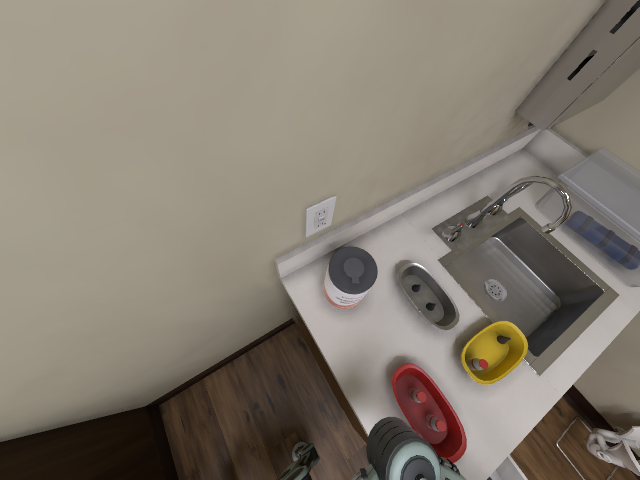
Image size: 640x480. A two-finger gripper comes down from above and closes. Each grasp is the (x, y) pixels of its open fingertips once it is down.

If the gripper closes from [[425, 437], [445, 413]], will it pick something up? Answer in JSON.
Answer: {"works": true}

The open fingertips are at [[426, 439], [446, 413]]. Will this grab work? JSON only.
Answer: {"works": true}

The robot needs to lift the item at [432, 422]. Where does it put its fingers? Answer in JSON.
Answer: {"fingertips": [[432, 434], [435, 410]]}

